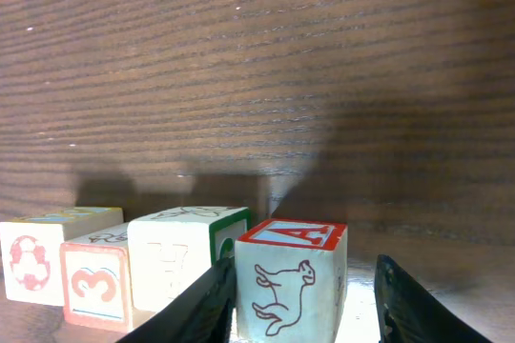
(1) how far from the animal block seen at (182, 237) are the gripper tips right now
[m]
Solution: 0.038 metres
